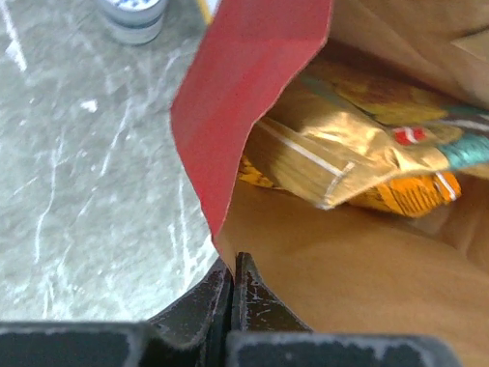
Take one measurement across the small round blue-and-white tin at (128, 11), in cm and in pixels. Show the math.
Physical size ~ 5.4 cm
Opposite edges: (100, 11), (163, 11)
Size in the image = 163 - 100 = 63 px
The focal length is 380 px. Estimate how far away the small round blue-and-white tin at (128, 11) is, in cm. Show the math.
Depth = focal length * physical size / size in the image = 380 * 5.4 / 63 = 32.6 cm
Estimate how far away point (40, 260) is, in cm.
36.5
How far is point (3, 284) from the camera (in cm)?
35.6
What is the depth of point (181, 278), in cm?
40.6
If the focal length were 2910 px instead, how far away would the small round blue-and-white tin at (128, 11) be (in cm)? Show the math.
Depth = focal length * physical size / size in the image = 2910 * 5.4 / 63 = 249.4 cm
